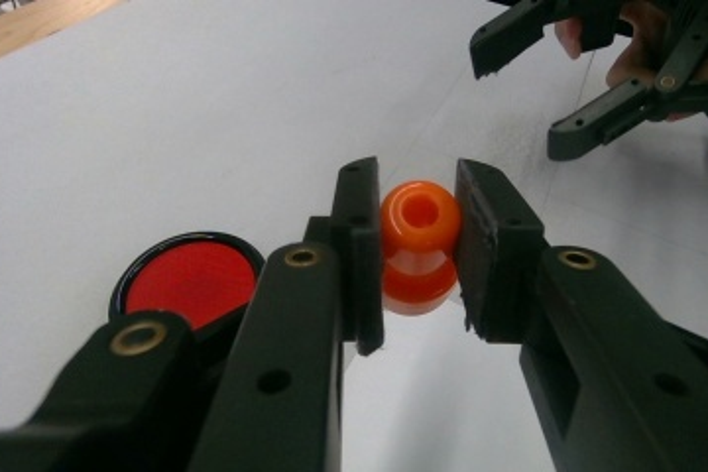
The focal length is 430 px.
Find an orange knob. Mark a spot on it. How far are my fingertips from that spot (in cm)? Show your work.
Where the fingertips would meet: at (406, 217), depth ≈ 10.8 cm
Orange knob: at (419, 209), depth ≈ 10.6 cm
Ahead = object depth - fingertip depth = 10.6 - 10.8 = -0.2 cm
Right of the fingertips ≈ 0.3 cm
Down from the fingertips ≈ -0.2 cm
Total distance = √(ahead² + right² + down²) = √((-0.2)² + 0.3² + (-0.2)²) = 0.4 cm
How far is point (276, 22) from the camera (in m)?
0.369
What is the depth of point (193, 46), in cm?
33.6
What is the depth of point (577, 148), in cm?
17.6
